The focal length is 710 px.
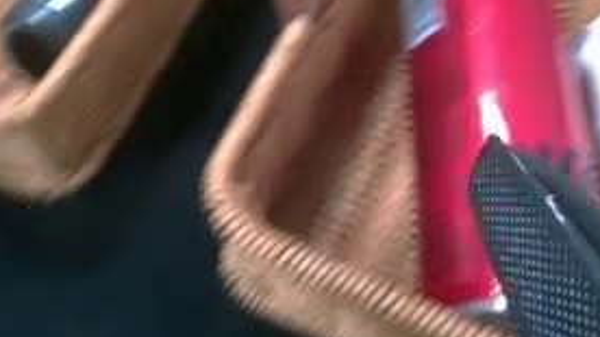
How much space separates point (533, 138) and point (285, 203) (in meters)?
0.095

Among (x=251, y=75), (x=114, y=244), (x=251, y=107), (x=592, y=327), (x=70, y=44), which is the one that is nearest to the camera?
(x=592, y=327)

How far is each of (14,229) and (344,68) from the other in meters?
0.160

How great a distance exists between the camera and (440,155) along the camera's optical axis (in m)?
0.252

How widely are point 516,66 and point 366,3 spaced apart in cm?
9.0

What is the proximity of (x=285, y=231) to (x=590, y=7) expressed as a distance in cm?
16.7

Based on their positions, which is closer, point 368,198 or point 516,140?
point 516,140

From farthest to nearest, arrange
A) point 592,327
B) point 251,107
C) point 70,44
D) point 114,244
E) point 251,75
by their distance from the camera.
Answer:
1. point 251,75
2. point 114,244
3. point 70,44
4. point 251,107
5. point 592,327

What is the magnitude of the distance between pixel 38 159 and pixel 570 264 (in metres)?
0.213

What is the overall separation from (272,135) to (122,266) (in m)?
0.084

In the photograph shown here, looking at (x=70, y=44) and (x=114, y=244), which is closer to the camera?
(x=70, y=44)

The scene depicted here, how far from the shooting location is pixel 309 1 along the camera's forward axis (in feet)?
0.848

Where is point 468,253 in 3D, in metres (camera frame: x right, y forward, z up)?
(0.050, 0.230, -0.026)

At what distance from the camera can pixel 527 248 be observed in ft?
0.392

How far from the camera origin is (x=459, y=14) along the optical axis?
10.52 inches

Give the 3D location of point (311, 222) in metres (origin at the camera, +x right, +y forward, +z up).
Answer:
(0.004, 0.291, -0.022)

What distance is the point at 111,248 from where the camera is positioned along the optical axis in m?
0.286

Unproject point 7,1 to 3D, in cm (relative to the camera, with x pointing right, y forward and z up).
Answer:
(-14.6, 33.7, 8.5)

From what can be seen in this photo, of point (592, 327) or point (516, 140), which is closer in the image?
point (592, 327)

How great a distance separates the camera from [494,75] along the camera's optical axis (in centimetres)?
25.5

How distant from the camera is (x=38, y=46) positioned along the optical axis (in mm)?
273

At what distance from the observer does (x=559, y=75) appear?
0.858ft

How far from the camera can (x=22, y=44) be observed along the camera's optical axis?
0.275m
